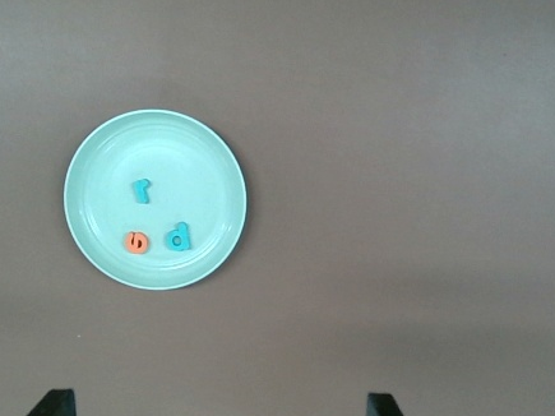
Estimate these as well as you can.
The width of the blue plate at pixel [151, 174] is 19.9 cm.
